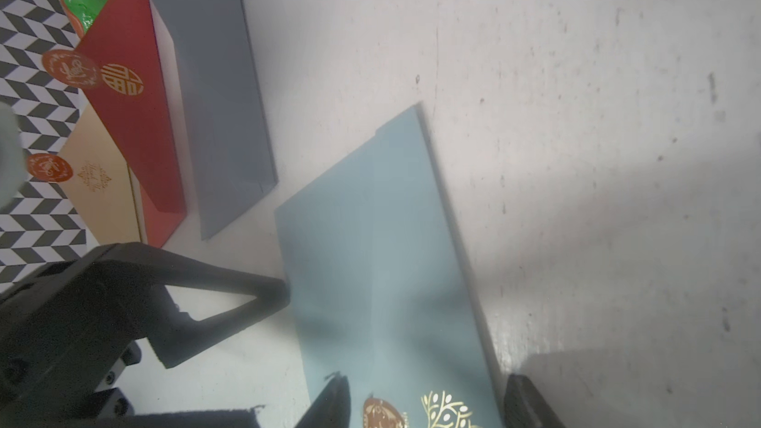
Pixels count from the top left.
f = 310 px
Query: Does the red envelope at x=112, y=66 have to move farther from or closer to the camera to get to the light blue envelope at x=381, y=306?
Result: closer
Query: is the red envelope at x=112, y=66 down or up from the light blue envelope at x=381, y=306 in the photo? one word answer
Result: up
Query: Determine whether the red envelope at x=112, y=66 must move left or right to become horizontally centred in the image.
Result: right
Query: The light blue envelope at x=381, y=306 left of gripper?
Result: yes
